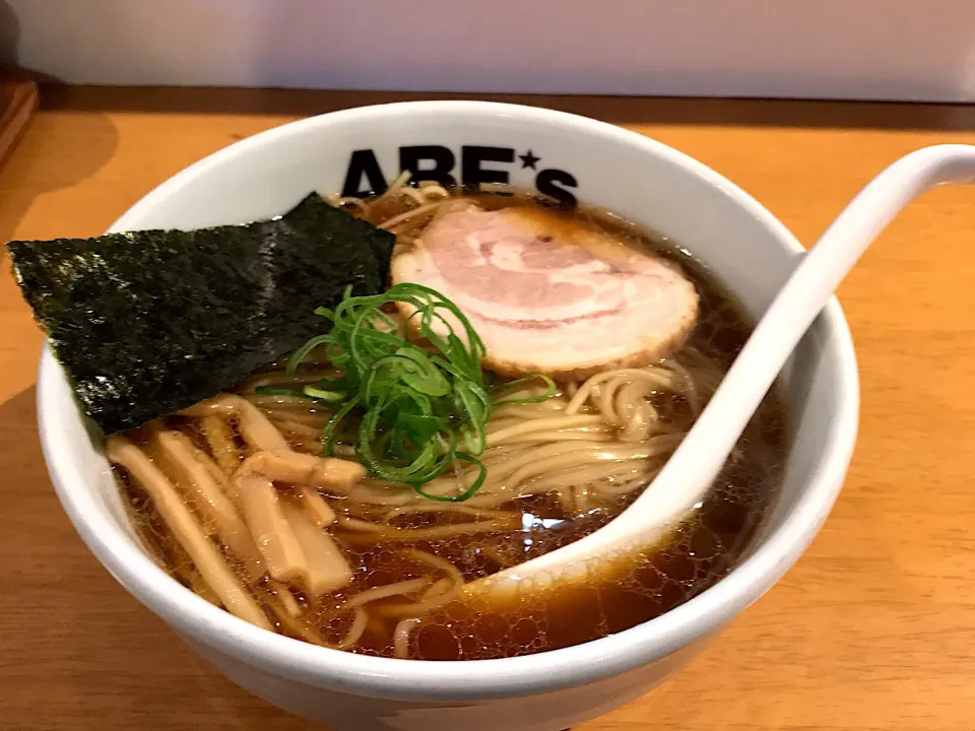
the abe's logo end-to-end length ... 7.0 centimetres.
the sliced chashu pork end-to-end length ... 9.0 centimetres.
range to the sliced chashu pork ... 36.0 centimetres.
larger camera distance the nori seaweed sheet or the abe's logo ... The abe's logo.
